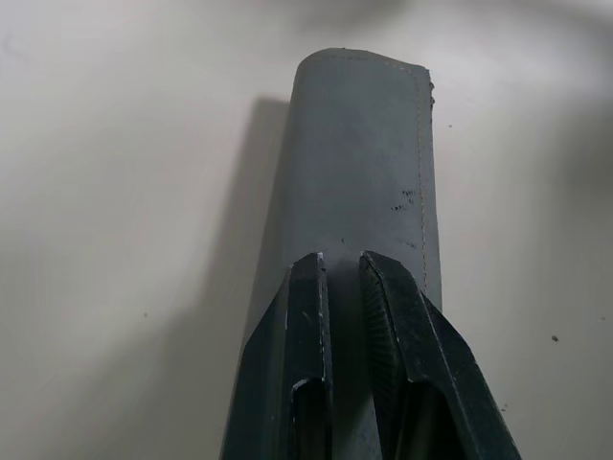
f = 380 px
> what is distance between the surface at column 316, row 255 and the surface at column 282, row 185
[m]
0.03 metres
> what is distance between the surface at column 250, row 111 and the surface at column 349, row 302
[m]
0.11 metres
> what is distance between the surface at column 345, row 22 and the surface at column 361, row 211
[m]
0.15 metres
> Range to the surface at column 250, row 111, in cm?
17 centimetres
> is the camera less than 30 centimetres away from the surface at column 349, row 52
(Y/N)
Y
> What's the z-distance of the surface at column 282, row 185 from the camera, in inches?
5 inches
